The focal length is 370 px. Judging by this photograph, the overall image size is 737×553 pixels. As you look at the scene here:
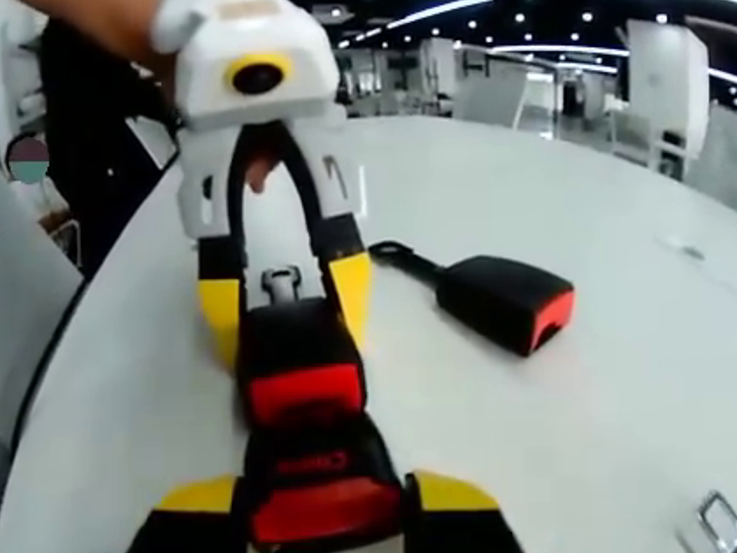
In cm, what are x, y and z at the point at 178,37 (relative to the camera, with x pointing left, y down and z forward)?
(8.0, -11.3, 12.7)

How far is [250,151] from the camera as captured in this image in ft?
0.640

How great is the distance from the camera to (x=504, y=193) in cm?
44.7

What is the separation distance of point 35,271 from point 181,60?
243 mm

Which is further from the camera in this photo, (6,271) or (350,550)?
(6,271)

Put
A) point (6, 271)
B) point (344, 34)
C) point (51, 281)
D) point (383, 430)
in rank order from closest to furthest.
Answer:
1. point (383, 430)
2. point (6, 271)
3. point (51, 281)
4. point (344, 34)

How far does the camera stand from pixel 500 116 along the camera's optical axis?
1.329m

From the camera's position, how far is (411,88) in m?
5.538

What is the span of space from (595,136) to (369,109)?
359.3 cm

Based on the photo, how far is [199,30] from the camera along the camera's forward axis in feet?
0.391

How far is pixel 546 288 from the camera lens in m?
0.182

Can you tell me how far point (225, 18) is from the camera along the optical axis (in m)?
0.119

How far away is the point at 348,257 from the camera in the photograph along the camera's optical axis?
18.6 centimetres

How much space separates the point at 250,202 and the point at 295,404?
0.370 meters

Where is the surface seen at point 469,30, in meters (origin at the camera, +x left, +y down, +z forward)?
(-1.817, -4.103, 5.047)

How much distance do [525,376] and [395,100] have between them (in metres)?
6.099

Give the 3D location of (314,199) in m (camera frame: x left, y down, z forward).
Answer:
(0.027, -0.040, 0.188)

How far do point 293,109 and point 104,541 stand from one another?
20.8 centimetres

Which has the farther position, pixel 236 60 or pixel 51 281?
pixel 51 281

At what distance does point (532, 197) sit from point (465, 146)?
40.4cm

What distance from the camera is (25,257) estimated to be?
0.712ft

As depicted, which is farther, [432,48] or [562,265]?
[432,48]

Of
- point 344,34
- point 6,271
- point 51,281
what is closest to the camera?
point 6,271
